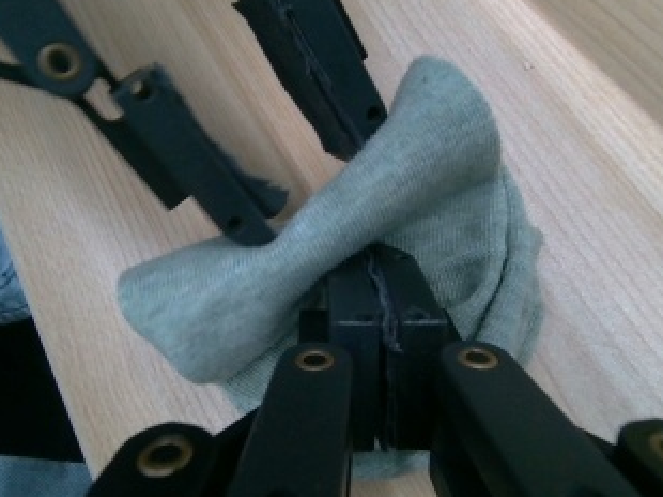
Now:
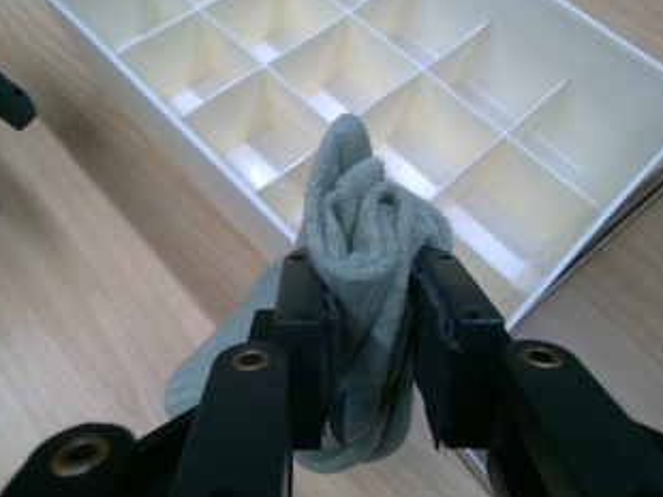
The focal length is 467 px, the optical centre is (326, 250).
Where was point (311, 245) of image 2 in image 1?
moved
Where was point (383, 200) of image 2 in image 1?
moved
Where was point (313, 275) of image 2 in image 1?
on the gripper
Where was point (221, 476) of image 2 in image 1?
on the gripper
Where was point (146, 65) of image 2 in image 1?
out of view
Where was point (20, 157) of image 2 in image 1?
out of view
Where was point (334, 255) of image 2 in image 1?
moved
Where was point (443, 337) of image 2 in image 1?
on the gripper
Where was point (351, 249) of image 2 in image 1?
moved
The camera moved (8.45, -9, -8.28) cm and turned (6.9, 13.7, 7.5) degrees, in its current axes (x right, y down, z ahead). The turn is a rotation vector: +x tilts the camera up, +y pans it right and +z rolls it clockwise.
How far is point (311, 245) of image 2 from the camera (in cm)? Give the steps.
In image 1: it moved, so can't triangulate
Estimated depth ≈ 9.3 cm
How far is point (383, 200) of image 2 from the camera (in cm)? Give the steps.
In image 1: it moved, so can't triangulate
Estimated depth ≈ 10.4 cm
